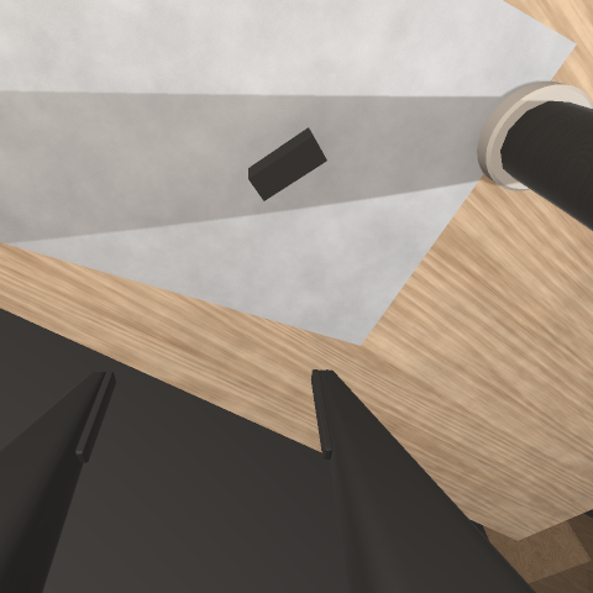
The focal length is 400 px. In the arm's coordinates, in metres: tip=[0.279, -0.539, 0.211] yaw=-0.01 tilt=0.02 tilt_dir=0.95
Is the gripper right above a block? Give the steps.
Block: at (285, 164)
Spot straight below the gripper: (237, 112)
Error right in the picture ≈ 0.041 m
Error up in the picture ≈ -0.036 m
Picture right, in the arm's axes = (cos(yaw), sin(yaw)) = (cos(-0.01), sin(-0.01)) = (1.000, -0.010)
Picture up, in the arm's axes = (-sin(yaw), cos(yaw)) = (0.010, 1.000)
Move = error right · picture right + error up · picture up = 0.041 · (1.000, -0.010) + (-0.036) · (0.010, 1.000) = (0.041, -0.036) m
Target = tip + move = (0.279, -0.539) + (0.041, -0.036) = (0.320, -0.575) m
Distance to move = √(0.041² + (-0.036)²) = 0.055 m
Lined up (within 0.02 m)? 0.055 ≥ 0.02, so no
